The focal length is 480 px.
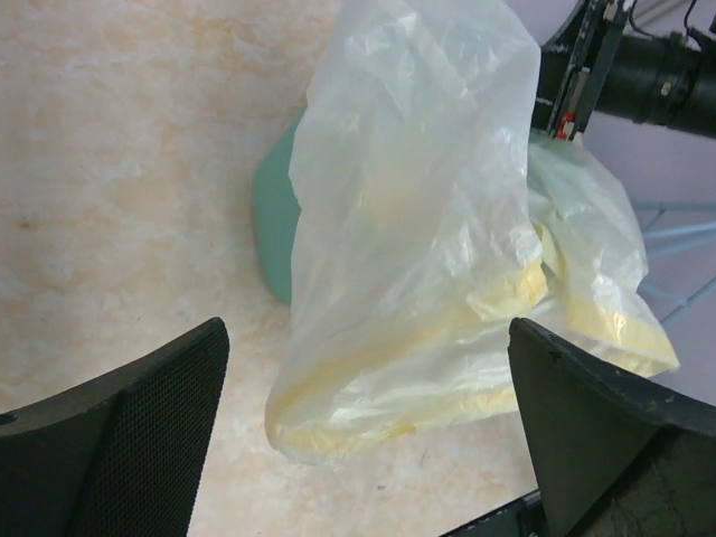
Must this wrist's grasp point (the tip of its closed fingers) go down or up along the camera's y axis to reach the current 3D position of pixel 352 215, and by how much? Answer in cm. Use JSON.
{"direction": "up", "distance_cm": 4.4}

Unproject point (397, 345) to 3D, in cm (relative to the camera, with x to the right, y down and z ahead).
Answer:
(1.6, 3.2, 20.1)

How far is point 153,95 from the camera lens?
49.7 cm

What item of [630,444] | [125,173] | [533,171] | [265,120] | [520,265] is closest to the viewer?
[630,444]

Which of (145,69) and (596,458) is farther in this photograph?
(145,69)

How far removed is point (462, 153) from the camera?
204mm

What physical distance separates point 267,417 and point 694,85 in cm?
34.6

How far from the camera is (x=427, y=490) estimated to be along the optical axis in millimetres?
581

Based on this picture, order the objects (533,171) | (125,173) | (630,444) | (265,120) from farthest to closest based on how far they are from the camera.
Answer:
(265,120) → (125,173) → (533,171) → (630,444)

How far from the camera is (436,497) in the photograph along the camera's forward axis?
1.922 feet

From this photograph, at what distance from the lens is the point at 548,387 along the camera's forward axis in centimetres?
11.4

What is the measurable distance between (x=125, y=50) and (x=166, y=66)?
0.039 m

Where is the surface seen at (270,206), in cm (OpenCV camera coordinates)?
(-9.7, -6.8, 53.4)

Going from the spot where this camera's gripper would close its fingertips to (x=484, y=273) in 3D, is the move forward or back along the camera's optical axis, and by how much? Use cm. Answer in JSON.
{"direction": "forward", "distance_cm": 4.0}

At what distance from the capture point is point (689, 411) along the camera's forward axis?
7.8cm

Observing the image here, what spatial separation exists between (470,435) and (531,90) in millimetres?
518

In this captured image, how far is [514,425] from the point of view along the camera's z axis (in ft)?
2.210

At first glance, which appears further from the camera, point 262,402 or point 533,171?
point 262,402

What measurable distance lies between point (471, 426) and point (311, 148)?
1.650 feet

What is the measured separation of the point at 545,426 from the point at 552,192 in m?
0.280

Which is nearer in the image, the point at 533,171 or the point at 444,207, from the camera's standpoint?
the point at 444,207

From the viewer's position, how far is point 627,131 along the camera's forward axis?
0.888 meters

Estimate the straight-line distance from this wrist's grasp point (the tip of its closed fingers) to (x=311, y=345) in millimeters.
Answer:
76

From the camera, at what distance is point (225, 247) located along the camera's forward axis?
50.7 cm

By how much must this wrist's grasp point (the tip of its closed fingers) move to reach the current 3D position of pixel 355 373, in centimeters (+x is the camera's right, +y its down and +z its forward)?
(-0.4, 2.7, 6.4)

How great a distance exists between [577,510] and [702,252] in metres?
0.856

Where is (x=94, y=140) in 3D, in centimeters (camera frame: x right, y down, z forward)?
(-25.0, -12.2, 46.1)
